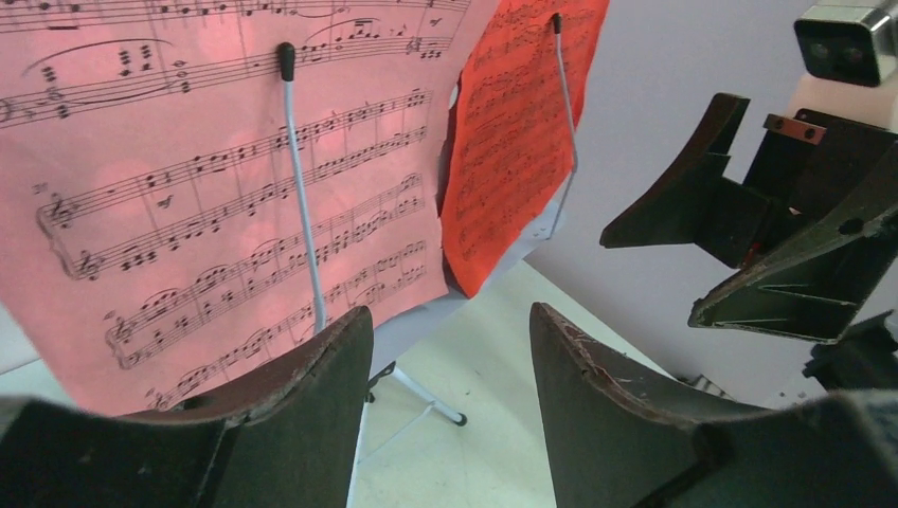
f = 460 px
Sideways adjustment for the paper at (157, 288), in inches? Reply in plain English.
Compared with the fingertips, the paper at (157, 288) sits off to the side by 4.3 inches left.

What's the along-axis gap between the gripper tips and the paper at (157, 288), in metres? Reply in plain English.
The gripper's remaining advance to be level with the paper at (157, 288) is 0.018 metres.

